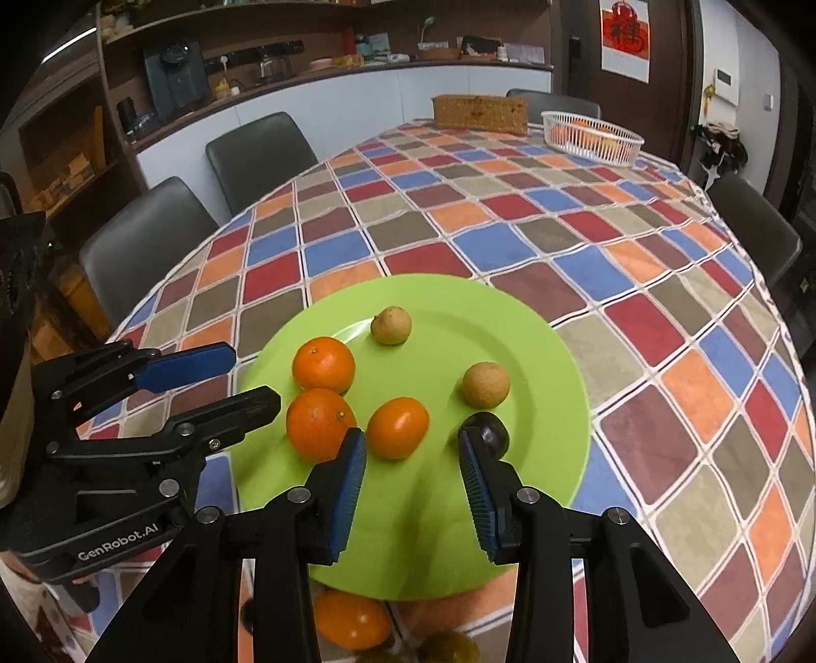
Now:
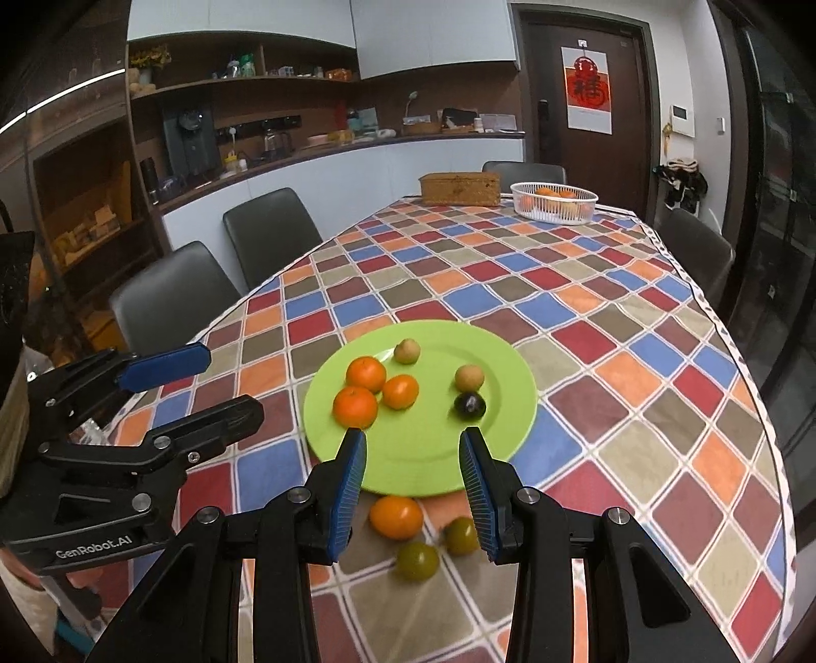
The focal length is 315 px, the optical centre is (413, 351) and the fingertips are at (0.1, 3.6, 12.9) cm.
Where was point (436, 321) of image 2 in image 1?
[442, 276]
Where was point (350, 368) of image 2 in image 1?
[298, 358]
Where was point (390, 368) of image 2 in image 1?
[363, 355]
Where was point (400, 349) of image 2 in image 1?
[380, 322]
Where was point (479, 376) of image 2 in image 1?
[502, 386]
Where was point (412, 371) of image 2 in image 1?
[400, 357]
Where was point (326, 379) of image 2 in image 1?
[275, 366]
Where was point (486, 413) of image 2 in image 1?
[512, 445]
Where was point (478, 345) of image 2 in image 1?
[501, 324]
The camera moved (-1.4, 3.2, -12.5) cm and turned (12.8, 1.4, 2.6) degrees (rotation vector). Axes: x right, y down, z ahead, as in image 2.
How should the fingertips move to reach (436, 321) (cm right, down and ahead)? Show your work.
Match in image 1: (442, 276)
Lens distortion: small
Corrected for the turn = (442, 276) rotated by (-12.8, -1.4, -2.6) degrees = (432, 347)
Disparity in y = 347 - 321 = 26 px
Pixels from centre = 347 - 351 = -4 px
Depth = (focal length · move down - pixels from centre · move ahead) / disparity = (315 · 3.2 - (-4) · (-12.5)) / 26 = (1008 - 50) / 26 = 958 / 26 = 36.8 cm
Right of the camera = (x - centre x) · depth / focal length = (436 - 413) · 36.8 / 315 = 2.7 cm
Down from the camera = (y - centre y) · depth / focal length = (321 - 351) · 36.8 / 315 = -3.5 cm
Offset = (right, down, depth) - fingertips = (2.7, -3.5, 36.8) - (0.1, 3.6, 12.9) = (2.6, -7.1, 23.9) cm
Between the fingers? no
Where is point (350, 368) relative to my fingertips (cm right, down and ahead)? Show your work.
Match in image 1: (298, 358)
Lens distortion: small
Corrected for the turn = (298, 358) rotated by (-12.8, -1.4, -2.6) degrees = (287, 436)
Disparity in y = 436 - 368 = 68 px
Pixels from centre = 436 - 351 = 85 px
Depth = (focal length · move down - pixels from centre · move ahead) / disparity = (315 · 3.2 - 85 · (-12.5)) / 68 = (1008 - (-1062.5)) / 68 = 2070.5 / 68 = 30.4 cm
Right of the camera = (x - centre x) · depth / focal length = (350 - 413) · 30.4 / 315 = -6.1 cm
Down from the camera = (y - centre y) · depth / focal length = (368 - 351) · 30.4 / 315 = 1.6 cm
Offset = (right, down, depth) - fingertips = (-6.1, 1.6, 30.4) - (0.1, 3.6, 12.9) = (-6.2, -2.0, 17.5) cm
Between the fingers? no
